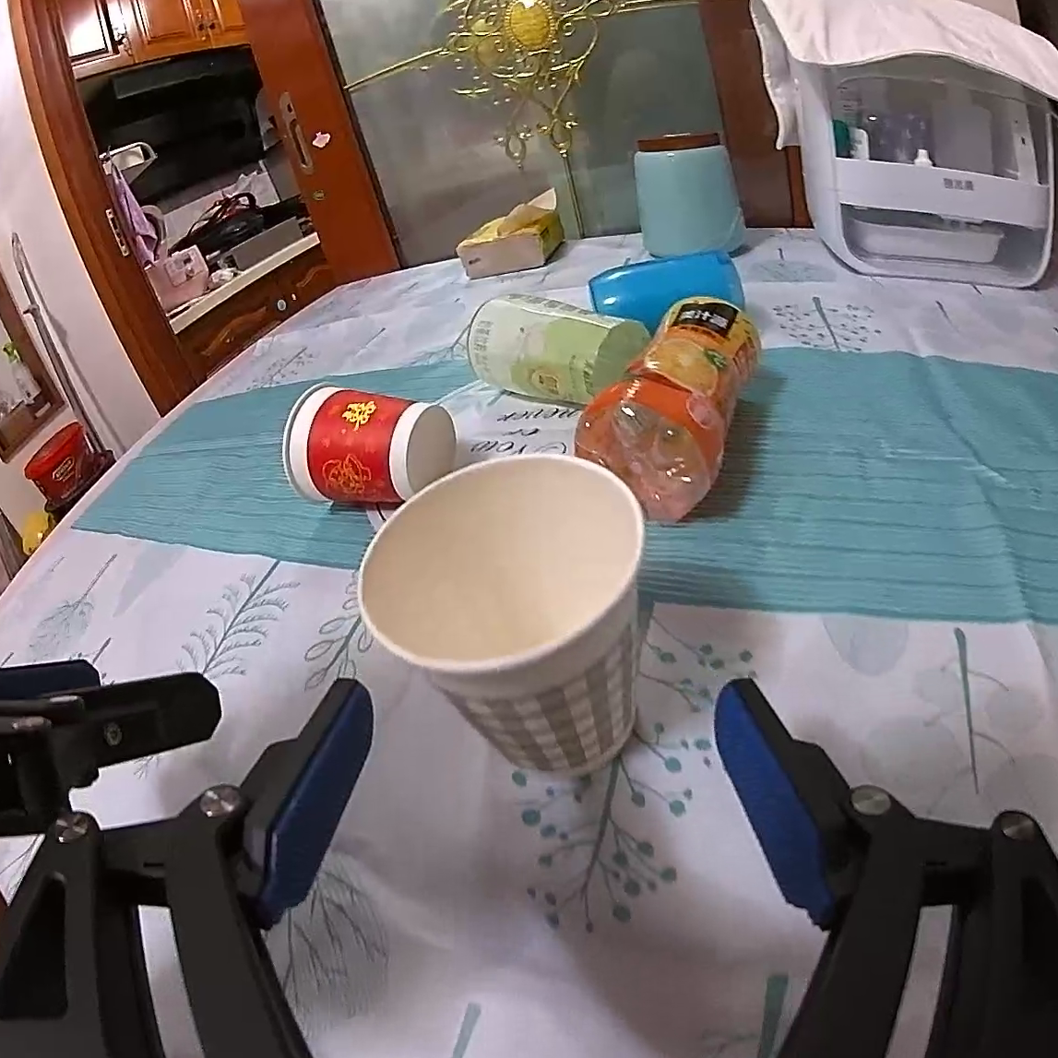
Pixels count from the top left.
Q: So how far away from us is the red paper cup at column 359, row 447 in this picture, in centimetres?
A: Depth: 27.2 centimetres.
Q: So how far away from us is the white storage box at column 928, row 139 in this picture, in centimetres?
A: Depth: 32.9 centimetres.
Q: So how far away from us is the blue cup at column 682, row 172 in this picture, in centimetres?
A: Depth: 45.9 centimetres.
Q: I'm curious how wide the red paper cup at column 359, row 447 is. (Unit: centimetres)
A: About 5.8 centimetres across.
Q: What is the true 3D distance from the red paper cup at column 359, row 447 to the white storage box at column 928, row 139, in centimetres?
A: About 55.2 centimetres.
